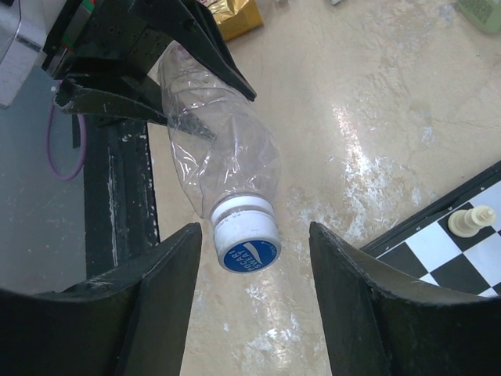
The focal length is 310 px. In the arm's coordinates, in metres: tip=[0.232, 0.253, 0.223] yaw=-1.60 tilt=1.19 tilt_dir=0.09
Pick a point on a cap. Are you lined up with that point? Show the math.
Cap: at (246, 231)
Where the gripper would land if lowered vertically: (253, 229)
Error right in the picture ≈ 0.002 m
Error up in the picture ≈ -0.004 m
Picture right, in the arm's axes = (cos(yaw), sin(yaw)) = (cos(-1.60), sin(-1.60)) = (-0.029, -1.000)
Picture up, in the arm's axes = (-sin(yaw), cos(yaw)) = (1.000, -0.029)
Move = error right · picture right + error up · picture up = 0.002 · (-0.029, -1.000) + (-0.004) · (1.000, -0.029) = (-0.004, -0.002) m
Target = tip + move = (0.232, 0.253) + (-0.004, -0.002) = (0.228, 0.251) m
Length of the move = √((-0.004)² + (-0.002)²) = 0.004 m
Lined up (within 0.02 m)? 0.004 < 0.02, so yes
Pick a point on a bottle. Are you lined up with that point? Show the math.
Bottle: at (225, 152)
Where the gripper would land if lowered vertically: (253, 229)
Error right in the picture ≈ -0.013 m
Error up in the picture ≈ 0.040 m
Picture right, in the arm's axes = (cos(yaw), sin(yaw)) = (cos(-1.60), sin(-1.60)) = (-0.029, -1.000)
Picture up, in the arm's axes = (-sin(yaw), cos(yaw)) = (1.000, -0.029)
Move = error right · picture right + error up · picture up = -0.013 · (-0.029, -1.000) + 0.040 · (1.000, -0.029) = (0.040, 0.012) m
Target = tip + move = (0.232, 0.253) + (0.040, 0.012) = (0.272, 0.265) m
Length of the move = √(0.040² + 0.012²) = 0.042 m
Lined up (within 0.02 m)? 0.042 ≥ 0.02, so no
